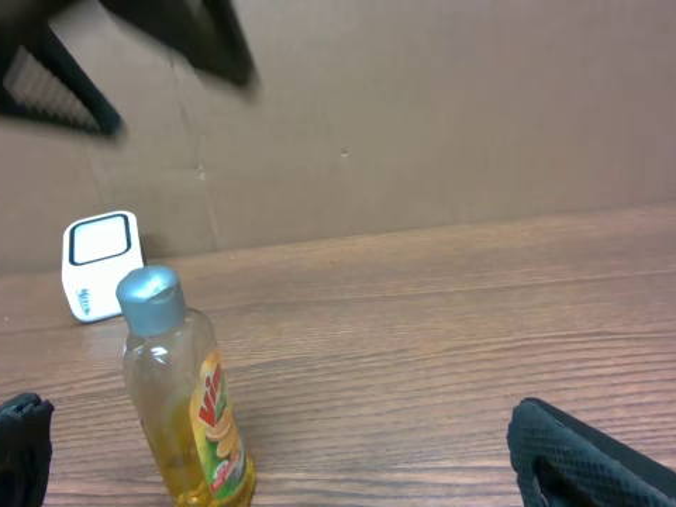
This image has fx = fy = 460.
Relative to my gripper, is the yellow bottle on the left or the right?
Left.
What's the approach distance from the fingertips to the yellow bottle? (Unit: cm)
11.0 centimeters.
